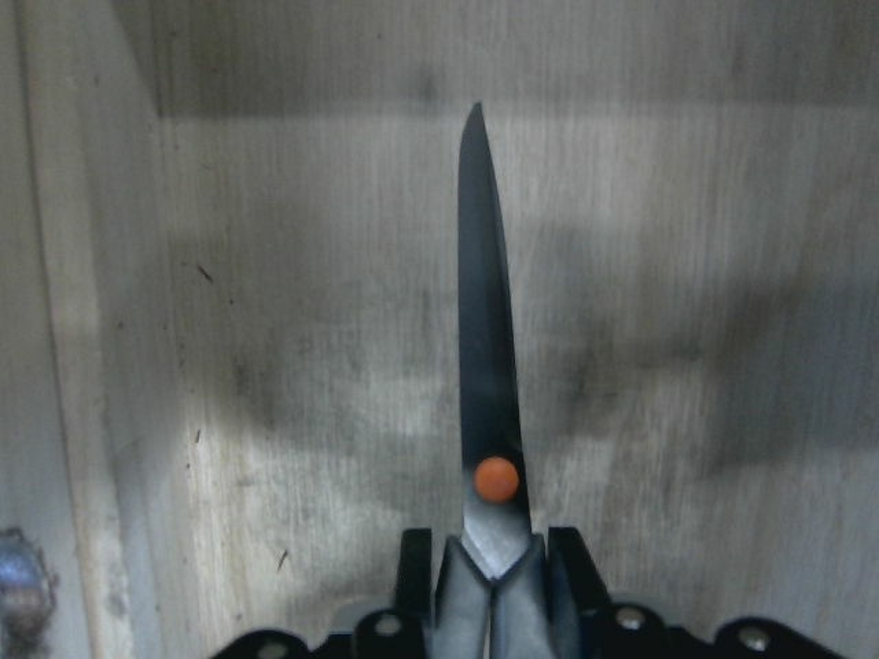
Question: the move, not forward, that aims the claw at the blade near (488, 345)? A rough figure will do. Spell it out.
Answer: left by zero centimetres; up by six centimetres

